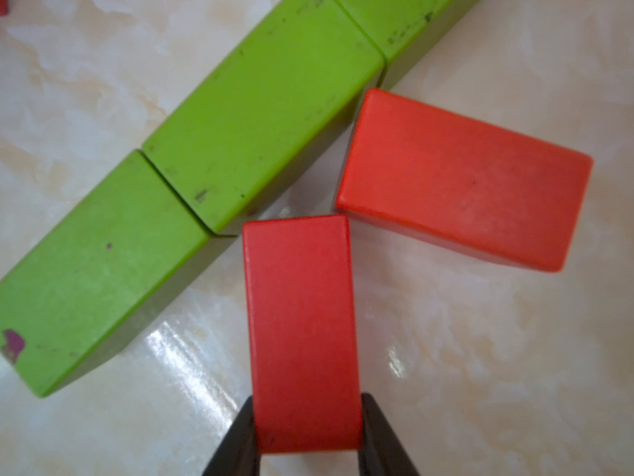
From the end effector fingertips to the green block at column 112, row 265 it is 70 millimeters.
In the eye-in-hand camera, the up/down gap between the gripper's aim and the red building block at column 471, row 187 is 65 millimeters up.
With the gripper as reference, the red building block at column 471, row 187 sits to the right.
Moving straight along its axis, the tool tip reaches the level of the red building block at column 471, row 187 after 13 millimeters.
